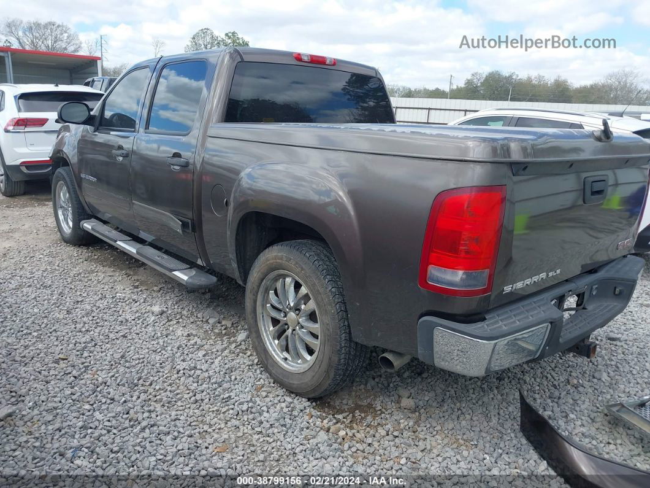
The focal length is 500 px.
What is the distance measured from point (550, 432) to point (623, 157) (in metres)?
1.45

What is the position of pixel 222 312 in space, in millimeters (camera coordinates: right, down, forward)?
(-836, 562, 4055)

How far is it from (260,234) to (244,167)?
1.44 feet

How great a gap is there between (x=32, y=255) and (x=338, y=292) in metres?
4.32

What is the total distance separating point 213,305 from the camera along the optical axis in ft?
13.7

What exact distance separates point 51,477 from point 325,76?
3140 mm

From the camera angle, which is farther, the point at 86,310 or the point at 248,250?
the point at 86,310

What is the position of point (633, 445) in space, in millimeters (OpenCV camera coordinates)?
(1594, 1039, 2557)

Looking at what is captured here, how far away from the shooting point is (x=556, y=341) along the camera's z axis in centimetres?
236

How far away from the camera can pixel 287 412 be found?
277 centimetres

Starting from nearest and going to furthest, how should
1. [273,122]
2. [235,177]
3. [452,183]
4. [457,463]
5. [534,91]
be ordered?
[452,183] → [457,463] → [235,177] → [273,122] → [534,91]

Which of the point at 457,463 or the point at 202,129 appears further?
the point at 202,129

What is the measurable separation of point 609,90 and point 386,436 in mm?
24148

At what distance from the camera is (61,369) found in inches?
123

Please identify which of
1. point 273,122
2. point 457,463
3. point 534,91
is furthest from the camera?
point 534,91

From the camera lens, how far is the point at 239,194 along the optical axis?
115 inches

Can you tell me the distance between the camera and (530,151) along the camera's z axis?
6.69ft

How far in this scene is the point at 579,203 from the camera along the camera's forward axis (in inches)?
94.6

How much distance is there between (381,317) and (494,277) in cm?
55

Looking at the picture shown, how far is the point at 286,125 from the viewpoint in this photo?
9.58ft

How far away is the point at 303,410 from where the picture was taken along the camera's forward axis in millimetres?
2801

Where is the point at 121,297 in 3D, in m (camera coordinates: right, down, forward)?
(-1.76, 0.46, 4.30)

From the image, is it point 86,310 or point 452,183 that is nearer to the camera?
point 452,183
